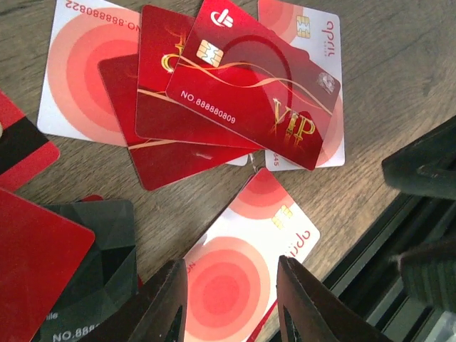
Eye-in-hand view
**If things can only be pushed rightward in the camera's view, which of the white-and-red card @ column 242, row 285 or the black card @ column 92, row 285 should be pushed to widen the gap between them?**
The white-and-red card

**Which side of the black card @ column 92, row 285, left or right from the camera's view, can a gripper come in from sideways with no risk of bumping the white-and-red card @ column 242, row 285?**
Left

